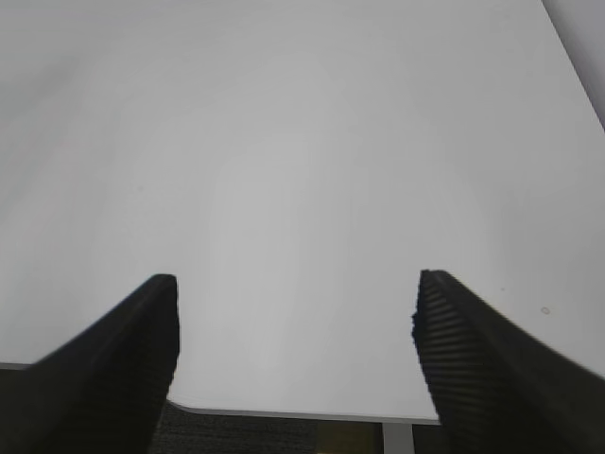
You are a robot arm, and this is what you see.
(1) Tell me how far into the scene point [306, 152] sits, measured from the camera.
[A] 463mm
[B] 243mm
Solution: A
(2) What's the straight distance from point [93, 265] over to point [130, 365]?
[A] 326mm
[B] 173mm
[C] 1157mm
[D] 614mm
Solution: A
(3) From where the camera stands, is point [130, 365] or point [135, 49] closer?
[A] point [135, 49]
[B] point [130, 365]
Solution: B
